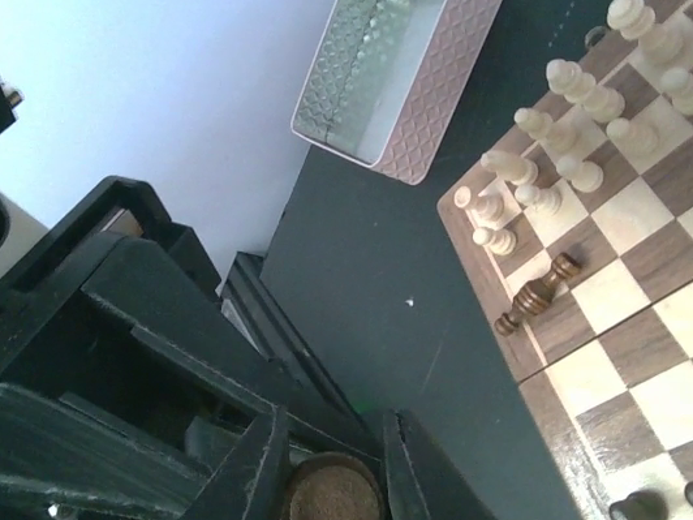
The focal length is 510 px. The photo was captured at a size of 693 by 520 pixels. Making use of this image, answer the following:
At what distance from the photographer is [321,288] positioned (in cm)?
52.2

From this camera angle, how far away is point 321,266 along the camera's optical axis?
1.739ft

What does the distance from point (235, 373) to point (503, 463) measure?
0.879 ft

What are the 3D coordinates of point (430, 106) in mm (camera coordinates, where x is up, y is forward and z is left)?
(120, 402, -65)

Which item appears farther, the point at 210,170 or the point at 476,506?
the point at 210,170

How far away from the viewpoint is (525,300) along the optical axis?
28.6 centimetres

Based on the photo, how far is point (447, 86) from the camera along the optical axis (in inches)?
15.85

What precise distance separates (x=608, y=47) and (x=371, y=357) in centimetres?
28.1

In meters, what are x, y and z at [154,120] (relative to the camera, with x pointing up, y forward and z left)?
(0.157, 0.562, 0.217)

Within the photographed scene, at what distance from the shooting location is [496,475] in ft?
1.063

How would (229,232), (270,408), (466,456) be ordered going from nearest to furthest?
(270,408) < (466,456) < (229,232)

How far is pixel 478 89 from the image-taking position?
0.400m

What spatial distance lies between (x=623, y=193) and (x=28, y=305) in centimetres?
27.2

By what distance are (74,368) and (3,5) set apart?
499 mm

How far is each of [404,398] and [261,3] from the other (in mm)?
446

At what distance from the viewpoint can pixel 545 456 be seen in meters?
0.301

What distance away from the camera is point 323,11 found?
595 mm

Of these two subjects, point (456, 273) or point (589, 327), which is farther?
point (456, 273)

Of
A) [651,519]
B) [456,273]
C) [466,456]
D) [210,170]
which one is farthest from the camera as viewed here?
[210,170]

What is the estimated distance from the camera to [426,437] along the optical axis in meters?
0.080

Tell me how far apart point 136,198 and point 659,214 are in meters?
0.240

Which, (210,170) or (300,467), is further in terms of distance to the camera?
(210,170)

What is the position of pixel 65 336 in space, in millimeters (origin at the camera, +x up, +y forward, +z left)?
(-18, 112, 64)
